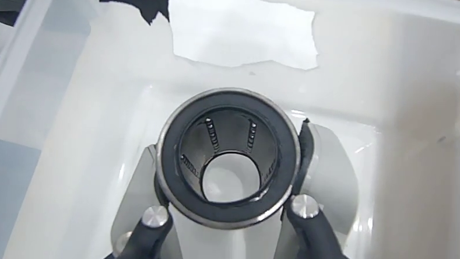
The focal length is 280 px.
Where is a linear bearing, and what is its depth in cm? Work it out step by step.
Pixel: (227, 211)
Edge pixels: (156, 143), (297, 173)
Span in the image = √((297 - 156)² + (173 - 143)²) = 144 px
Real span ≈ 5.4 cm
Depth = focal length · real span / span in the image = 280 · 5.4 / 144 = 10.5 cm
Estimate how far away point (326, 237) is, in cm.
8.1
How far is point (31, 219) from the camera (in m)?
0.127
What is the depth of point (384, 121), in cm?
18.1
